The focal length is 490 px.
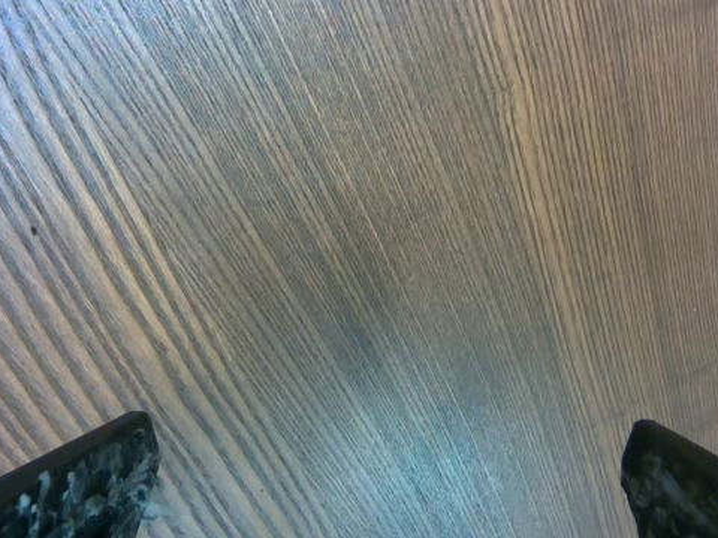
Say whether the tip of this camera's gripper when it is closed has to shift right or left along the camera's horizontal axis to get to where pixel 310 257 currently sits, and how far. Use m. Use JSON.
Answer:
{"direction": "left", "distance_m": 0.023}

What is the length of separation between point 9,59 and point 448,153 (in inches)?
5.09

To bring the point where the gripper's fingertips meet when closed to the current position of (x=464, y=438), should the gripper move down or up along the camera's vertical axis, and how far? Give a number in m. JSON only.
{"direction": "down", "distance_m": 0.039}

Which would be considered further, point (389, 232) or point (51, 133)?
point (389, 232)

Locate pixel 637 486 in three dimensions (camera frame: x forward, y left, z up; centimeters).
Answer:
(8.6, -5.2, -4.1)

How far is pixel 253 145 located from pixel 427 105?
0.06m

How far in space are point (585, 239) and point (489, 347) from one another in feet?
0.19

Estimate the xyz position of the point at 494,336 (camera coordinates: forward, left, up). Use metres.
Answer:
(0.194, -0.055, -0.028)

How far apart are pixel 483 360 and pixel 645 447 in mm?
112

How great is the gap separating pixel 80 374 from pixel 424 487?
142mm

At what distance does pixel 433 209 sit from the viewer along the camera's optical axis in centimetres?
17.3

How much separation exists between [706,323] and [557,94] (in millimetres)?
138

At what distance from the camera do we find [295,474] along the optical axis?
0.19m

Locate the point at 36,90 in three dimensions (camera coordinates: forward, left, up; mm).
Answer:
(139, 88, 49)

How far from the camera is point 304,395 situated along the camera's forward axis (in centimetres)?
18.5

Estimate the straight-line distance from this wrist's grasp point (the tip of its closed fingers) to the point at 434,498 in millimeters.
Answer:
139

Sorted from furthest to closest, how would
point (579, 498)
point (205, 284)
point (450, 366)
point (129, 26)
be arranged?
point (579, 498), point (450, 366), point (205, 284), point (129, 26)

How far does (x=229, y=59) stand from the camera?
0.479 feet

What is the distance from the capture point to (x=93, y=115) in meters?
0.14

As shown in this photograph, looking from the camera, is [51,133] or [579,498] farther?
[579,498]

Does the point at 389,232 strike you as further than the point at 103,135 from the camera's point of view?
Yes

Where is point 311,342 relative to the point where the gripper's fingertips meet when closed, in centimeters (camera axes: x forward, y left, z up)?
(8.4, 2.3, 0.7)

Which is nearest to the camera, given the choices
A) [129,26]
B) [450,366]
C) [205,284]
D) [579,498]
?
[129,26]

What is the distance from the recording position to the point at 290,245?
16.6 cm

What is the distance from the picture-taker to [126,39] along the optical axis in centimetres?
14.0

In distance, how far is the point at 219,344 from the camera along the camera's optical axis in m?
0.17

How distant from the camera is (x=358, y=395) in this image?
189 millimetres
